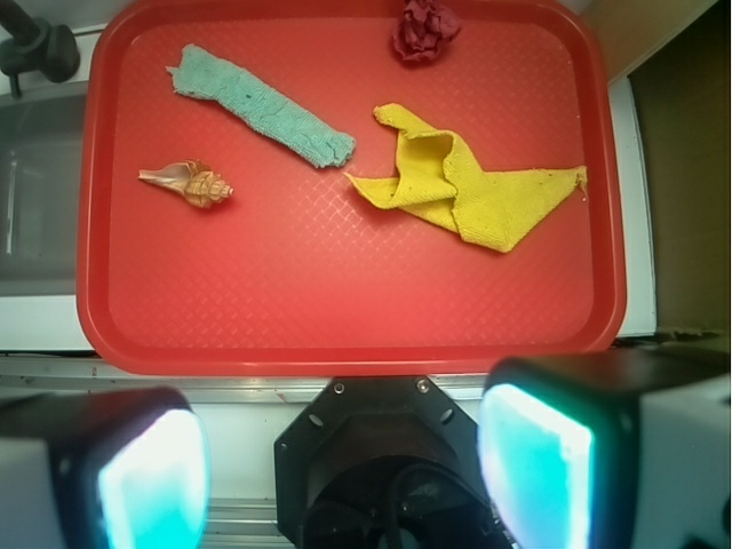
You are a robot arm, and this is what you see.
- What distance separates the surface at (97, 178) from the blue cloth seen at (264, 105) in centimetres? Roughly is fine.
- 14 centimeters
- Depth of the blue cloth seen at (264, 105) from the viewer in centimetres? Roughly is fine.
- 27 centimeters or so.
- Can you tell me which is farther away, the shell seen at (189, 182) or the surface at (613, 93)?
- The surface at (613, 93) is deeper.
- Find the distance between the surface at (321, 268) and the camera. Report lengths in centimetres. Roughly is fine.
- I'd say 28 centimeters.
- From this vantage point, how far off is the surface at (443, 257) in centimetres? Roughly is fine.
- Around 28 centimeters.
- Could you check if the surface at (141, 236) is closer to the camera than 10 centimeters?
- No
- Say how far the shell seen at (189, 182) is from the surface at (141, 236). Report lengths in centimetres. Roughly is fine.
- roughly 6 centimeters
